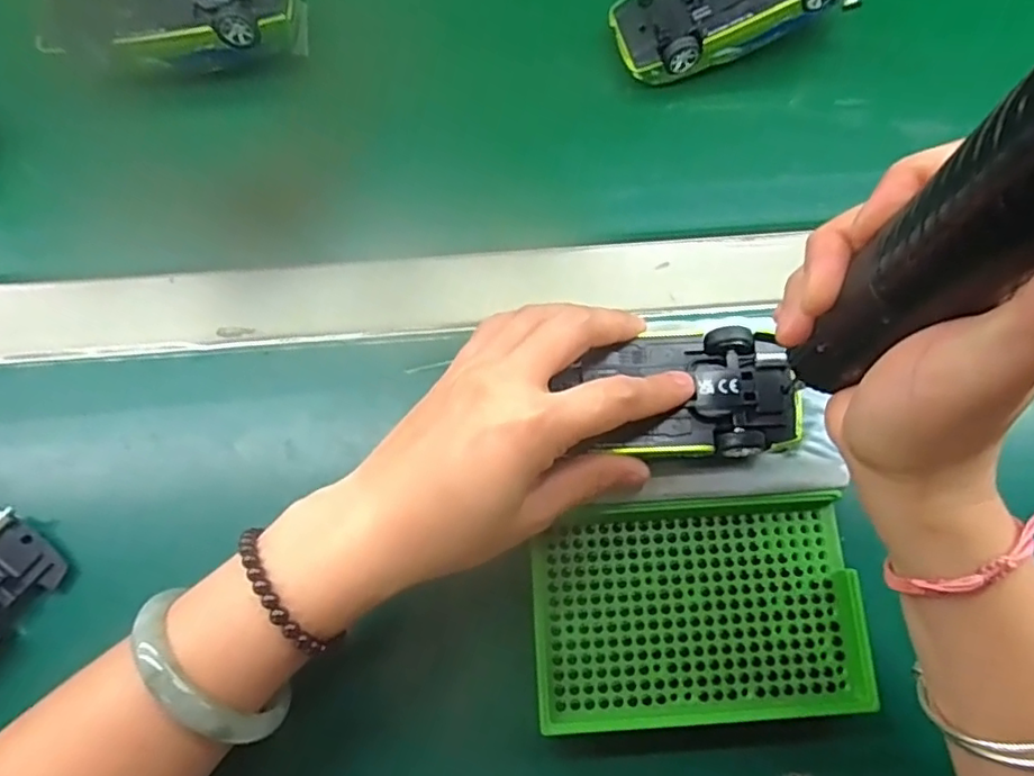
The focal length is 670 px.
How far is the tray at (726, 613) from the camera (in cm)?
28.7
